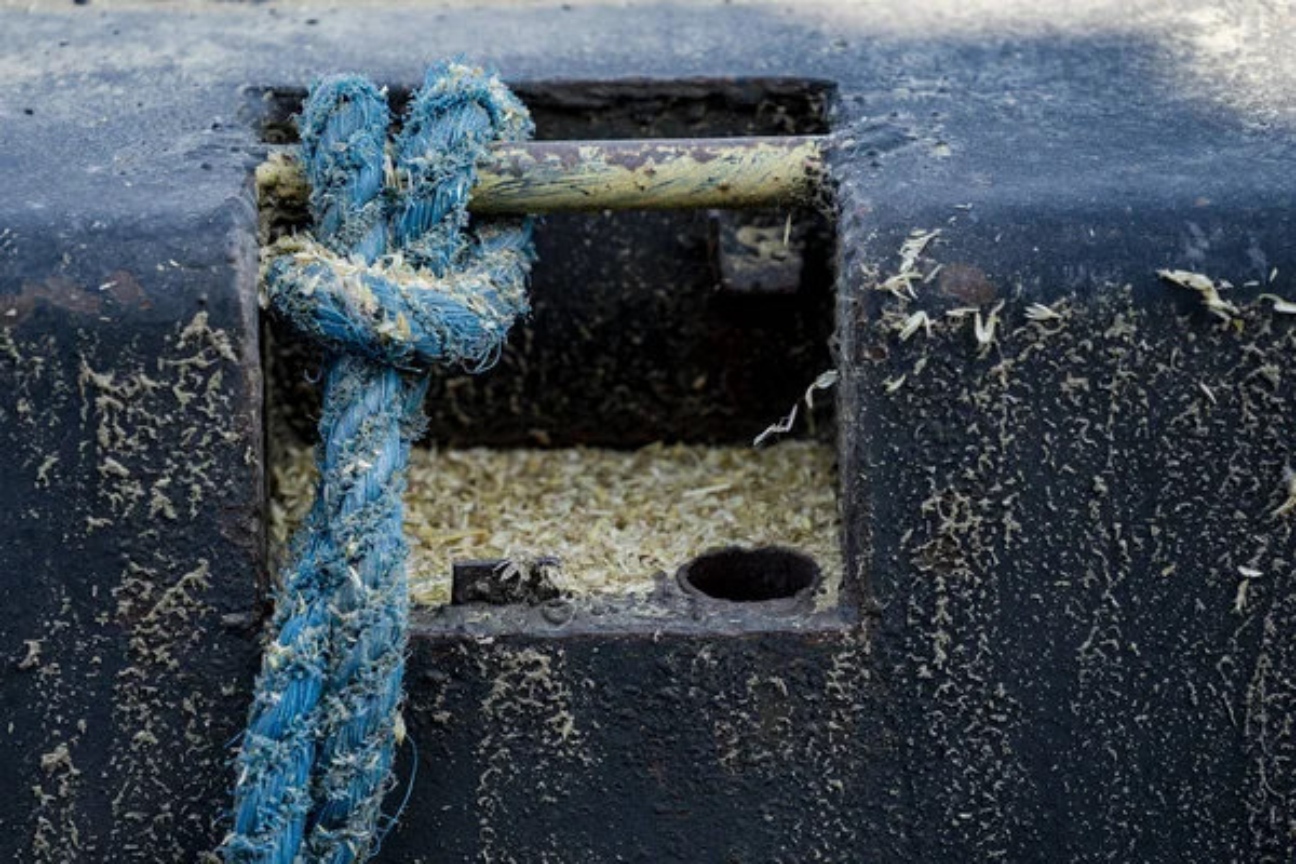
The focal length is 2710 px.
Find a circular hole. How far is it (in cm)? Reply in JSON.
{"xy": [750, 575], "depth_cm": 137.5}
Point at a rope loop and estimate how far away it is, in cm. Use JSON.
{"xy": [405, 225], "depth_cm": 128.5}
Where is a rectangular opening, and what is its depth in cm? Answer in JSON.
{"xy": [616, 387], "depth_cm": 154.5}
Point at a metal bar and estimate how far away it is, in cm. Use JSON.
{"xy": [621, 176], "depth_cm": 131.2}
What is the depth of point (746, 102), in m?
1.50
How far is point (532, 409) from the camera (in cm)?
154.4
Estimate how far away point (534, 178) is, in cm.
130.9
